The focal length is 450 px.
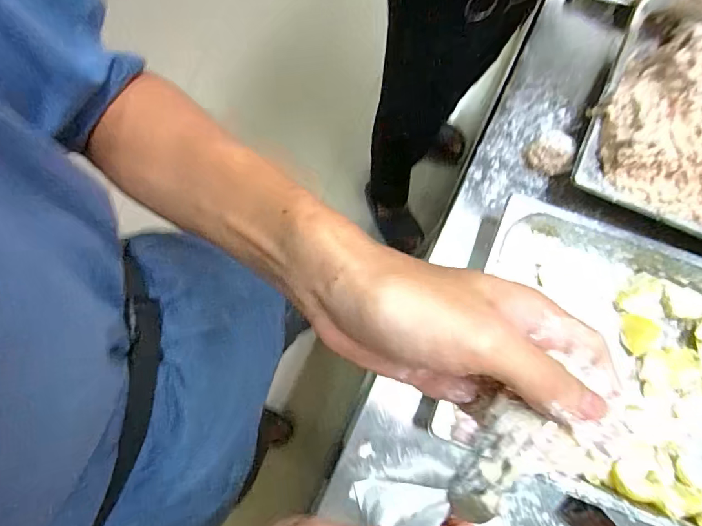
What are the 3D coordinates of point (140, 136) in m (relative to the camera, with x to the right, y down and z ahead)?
(-0.137, -0.082, 0.286)

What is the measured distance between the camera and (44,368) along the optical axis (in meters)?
0.242

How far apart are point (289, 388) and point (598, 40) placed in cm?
122.8

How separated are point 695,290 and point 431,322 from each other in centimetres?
63.4

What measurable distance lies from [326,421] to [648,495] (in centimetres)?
96.8

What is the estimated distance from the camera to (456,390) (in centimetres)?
23.1

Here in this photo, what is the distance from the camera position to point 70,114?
264mm

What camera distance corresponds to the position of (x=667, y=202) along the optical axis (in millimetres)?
612

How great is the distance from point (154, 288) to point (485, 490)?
0.318 meters

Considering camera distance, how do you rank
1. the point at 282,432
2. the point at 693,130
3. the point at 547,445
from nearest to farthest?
the point at 547,445
the point at 693,130
the point at 282,432

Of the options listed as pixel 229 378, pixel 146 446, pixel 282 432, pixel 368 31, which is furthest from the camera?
pixel 282 432

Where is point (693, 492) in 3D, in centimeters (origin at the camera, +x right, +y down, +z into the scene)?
(41.3, 27.8, 57.0)

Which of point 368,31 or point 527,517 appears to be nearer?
point 527,517

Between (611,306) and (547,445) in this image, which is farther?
(611,306)

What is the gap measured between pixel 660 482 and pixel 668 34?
639 mm

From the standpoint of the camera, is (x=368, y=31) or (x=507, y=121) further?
(x=368, y=31)

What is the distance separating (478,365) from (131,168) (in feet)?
0.828

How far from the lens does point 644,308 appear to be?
637 millimetres

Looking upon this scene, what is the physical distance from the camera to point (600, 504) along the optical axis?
0.526 m

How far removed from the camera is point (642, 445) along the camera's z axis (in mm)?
594

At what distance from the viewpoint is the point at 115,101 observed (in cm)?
28.7

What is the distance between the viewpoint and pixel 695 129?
23.26 inches

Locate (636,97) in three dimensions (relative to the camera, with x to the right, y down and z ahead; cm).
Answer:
(36.0, -21.1, 60.0)
